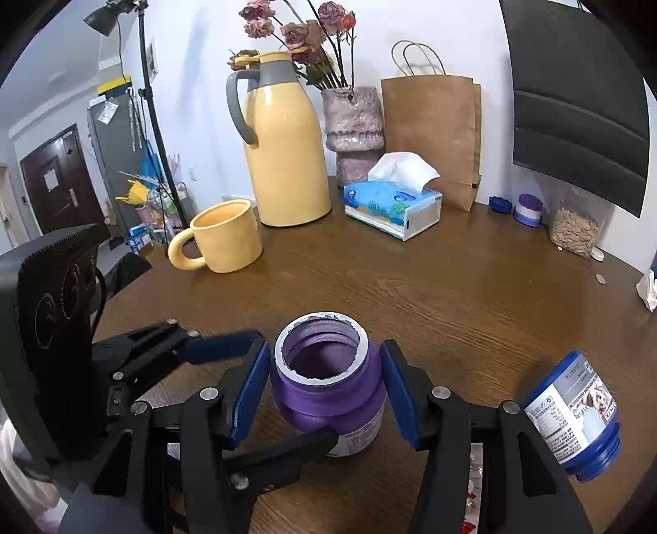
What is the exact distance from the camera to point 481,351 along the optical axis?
193 mm

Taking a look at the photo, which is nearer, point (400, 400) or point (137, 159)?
point (400, 400)

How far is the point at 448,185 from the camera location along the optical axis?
1.378 feet

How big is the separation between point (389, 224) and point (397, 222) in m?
0.019

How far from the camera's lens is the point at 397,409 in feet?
0.274

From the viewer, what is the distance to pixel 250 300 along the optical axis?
0.955 feet

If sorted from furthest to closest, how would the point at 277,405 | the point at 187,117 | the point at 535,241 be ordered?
the point at 187,117 > the point at 535,241 > the point at 277,405

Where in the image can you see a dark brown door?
[58, 185]

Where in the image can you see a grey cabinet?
[111, 136]

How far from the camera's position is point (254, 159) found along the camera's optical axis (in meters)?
0.364

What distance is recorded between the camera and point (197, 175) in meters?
1.300

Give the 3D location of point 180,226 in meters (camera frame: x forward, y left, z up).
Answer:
(1.554, 1.030, 0.371)

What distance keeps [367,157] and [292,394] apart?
1.694 ft

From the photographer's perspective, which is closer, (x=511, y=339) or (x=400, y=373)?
(x=400, y=373)

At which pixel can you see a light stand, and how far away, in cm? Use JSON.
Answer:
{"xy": [152, 111], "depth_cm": 53.3}

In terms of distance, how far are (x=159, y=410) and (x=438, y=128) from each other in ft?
1.725

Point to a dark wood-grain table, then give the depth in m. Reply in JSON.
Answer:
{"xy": [452, 296], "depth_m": 0.252}

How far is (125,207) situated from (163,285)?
7.867 ft

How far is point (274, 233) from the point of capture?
419 millimetres

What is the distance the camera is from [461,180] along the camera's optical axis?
1.310 feet

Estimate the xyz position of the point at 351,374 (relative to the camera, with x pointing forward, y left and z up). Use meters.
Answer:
(0.095, -0.010, -0.038)

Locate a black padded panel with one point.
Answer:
(575,107)
